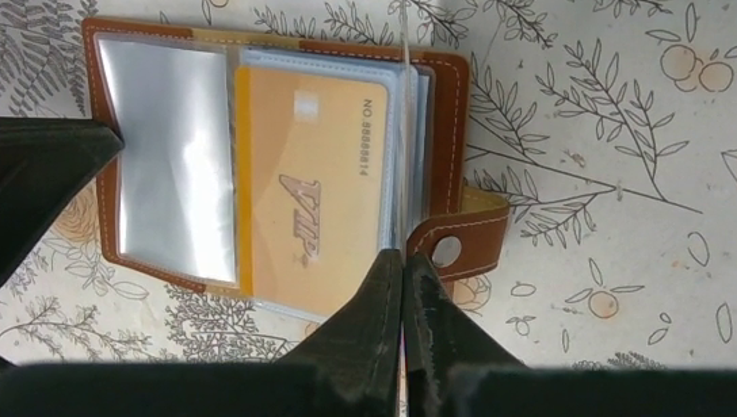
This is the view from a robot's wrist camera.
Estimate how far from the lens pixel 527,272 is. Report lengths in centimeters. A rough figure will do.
~19 cm
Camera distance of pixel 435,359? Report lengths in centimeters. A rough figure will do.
~8 cm
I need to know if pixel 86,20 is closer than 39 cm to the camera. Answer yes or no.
yes
